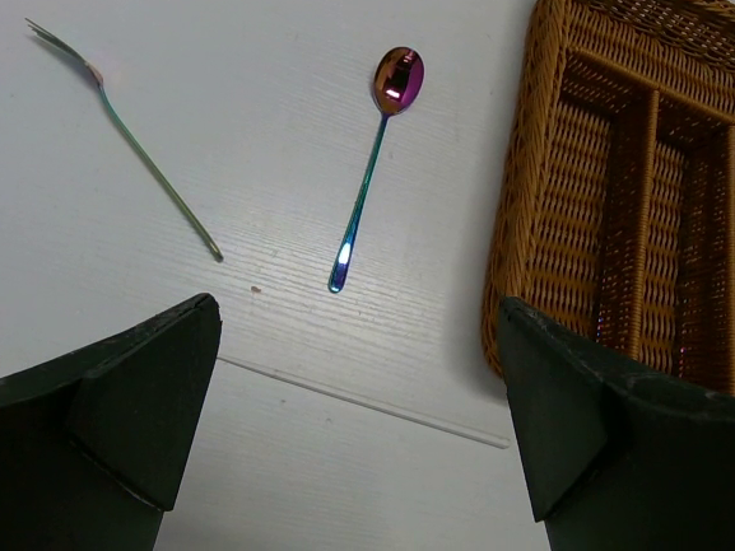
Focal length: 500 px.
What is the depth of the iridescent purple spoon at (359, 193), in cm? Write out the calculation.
Real size ≈ 20.6 cm
Edges: (328, 287), (408, 48)
Size in pixels = √((408 - 328)² + (287 - 48)²) = 252 px
Distance from the camera = focal length × real size / size in pixels = 500 × 20.6 / 252 = 40.9 cm
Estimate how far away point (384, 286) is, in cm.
38.2
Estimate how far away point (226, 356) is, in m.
0.342
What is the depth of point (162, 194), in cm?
35.6
